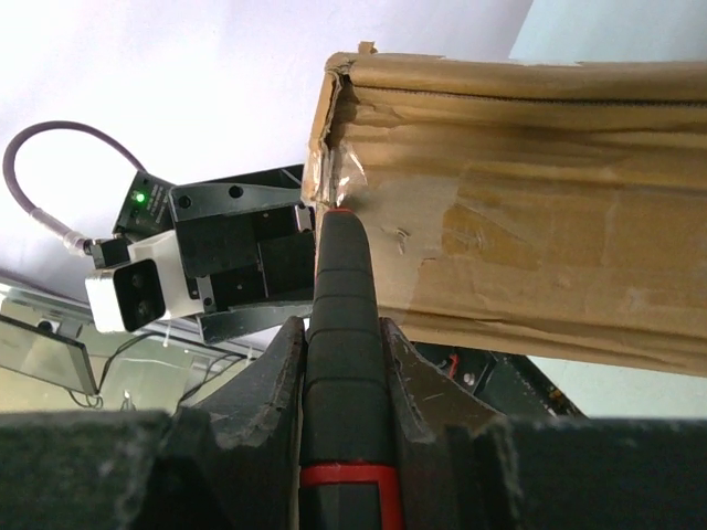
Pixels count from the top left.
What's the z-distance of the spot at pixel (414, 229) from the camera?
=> The range from the camera to the spot at pixel (414, 229) is 0.215 meters.
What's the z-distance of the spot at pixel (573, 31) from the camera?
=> The range from the camera to the spot at pixel (573, 31) is 0.610 meters.
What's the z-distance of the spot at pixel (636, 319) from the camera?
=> The range from the camera to the spot at pixel (636, 319) is 0.202 meters.
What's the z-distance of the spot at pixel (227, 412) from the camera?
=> The range from the camera to the spot at pixel (227, 412) is 0.075 meters.
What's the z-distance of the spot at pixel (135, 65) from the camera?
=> The range from the camera to the spot at pixel (135, 65) is 0.746 meters.
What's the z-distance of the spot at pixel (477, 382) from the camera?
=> The range from the camera to the spot at pixel (477, 382) is 0.555 meters.
